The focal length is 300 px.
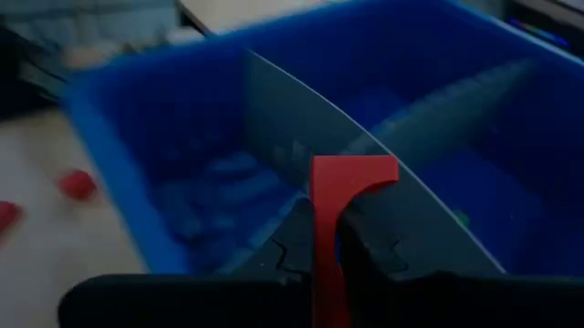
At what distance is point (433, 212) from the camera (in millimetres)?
272

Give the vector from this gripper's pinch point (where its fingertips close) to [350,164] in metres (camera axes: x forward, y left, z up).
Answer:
(-0.008, -0.009, 0.019)

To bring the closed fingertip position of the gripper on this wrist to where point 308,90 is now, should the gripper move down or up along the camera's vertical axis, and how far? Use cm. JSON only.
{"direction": "up", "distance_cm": 10.1}

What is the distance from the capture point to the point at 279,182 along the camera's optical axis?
45.9cm

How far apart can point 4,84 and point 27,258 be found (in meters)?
0.292

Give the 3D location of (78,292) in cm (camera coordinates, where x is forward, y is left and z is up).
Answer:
(3.5, 2.6, -1.5)

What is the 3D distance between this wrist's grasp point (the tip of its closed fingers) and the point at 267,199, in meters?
0.336

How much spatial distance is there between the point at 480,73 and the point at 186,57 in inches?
17.48

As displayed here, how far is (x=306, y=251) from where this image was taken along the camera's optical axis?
69 mm

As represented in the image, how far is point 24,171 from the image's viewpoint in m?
0.428

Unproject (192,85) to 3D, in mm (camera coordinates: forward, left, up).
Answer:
(357, 123, 96)

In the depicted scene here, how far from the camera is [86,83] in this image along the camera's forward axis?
0.276 m

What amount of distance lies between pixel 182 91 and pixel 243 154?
5.67 inches

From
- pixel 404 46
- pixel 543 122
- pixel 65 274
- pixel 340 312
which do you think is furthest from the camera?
pixel 404 46

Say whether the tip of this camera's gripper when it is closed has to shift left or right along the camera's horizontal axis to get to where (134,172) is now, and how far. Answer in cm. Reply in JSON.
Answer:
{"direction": "left", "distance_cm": 13.1}

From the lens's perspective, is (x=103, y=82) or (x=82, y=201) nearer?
(x=103, y=82)

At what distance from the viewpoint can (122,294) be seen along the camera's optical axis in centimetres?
3.5

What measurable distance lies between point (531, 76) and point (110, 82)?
542mm

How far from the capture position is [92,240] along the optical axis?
15.01 inches

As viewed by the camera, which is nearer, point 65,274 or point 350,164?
point 350,164

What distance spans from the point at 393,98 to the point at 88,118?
53.9 centimetres

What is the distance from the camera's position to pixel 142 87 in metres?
0.320

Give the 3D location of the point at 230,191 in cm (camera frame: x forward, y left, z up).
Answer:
(43.4, 9.3, -4.0)

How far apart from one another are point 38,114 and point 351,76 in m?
0.554

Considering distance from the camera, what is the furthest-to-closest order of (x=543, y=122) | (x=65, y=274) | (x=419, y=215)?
(x=543, y=122), (x=65, y=274), (x=419, y=215)

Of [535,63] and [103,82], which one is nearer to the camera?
[103,82]

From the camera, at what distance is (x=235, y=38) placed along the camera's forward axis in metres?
0.358
